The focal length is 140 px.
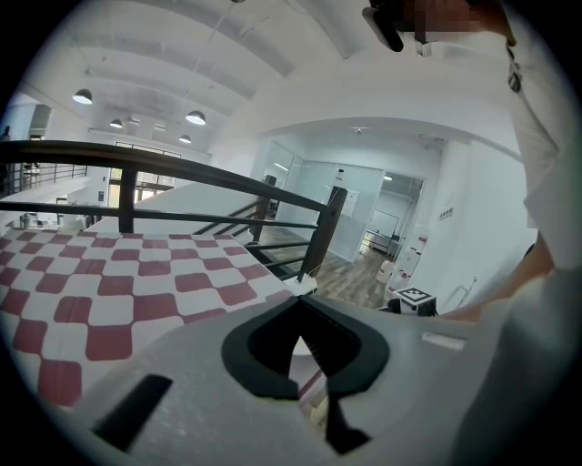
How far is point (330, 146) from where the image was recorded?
3.74 m

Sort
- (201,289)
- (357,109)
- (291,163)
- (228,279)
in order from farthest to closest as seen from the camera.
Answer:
(291,163) → (357,109) → (228,279) → (201,289)

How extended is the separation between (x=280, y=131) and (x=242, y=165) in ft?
4.97

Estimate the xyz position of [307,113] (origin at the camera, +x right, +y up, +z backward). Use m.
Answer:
(0.211, 1.903, -1.808)

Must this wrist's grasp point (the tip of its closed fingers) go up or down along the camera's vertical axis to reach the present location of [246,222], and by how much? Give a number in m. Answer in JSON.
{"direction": "up", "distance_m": 0.108}

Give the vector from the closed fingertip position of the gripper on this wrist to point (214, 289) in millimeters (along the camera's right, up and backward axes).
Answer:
(-207, -91, -187)

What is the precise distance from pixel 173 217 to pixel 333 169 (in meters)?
4.09

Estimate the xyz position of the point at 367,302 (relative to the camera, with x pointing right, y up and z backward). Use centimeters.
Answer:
(108.4, -105.7, -176.7)

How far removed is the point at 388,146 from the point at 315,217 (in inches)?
107.15

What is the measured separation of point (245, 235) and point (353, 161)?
331.5 centimetres

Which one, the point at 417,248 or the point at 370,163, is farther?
the point at 370,163

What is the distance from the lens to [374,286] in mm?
2334

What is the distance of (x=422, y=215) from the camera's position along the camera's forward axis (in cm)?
230.8

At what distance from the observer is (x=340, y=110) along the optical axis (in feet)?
4.82

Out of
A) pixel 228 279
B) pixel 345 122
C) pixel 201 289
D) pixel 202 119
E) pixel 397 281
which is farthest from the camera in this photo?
pixel 202 119

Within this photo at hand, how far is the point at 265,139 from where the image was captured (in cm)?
317.8

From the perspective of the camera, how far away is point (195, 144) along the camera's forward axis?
14.181 ft

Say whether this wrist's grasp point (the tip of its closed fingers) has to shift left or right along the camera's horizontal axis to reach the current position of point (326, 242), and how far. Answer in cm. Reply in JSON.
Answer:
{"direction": "right", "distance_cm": 40.8}

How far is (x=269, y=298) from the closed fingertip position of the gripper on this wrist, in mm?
270

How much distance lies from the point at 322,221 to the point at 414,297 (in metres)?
1.32

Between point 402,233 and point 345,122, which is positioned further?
point 402,233

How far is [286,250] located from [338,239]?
1570 millimetres

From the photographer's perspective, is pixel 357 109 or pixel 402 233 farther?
pixel 402 233

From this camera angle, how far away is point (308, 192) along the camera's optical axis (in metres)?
4.29

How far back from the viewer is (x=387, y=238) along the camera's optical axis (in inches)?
179.53

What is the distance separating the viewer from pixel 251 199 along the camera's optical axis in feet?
7.95

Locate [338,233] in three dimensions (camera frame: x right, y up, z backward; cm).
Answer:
(121.0, -5.6, -367.5)
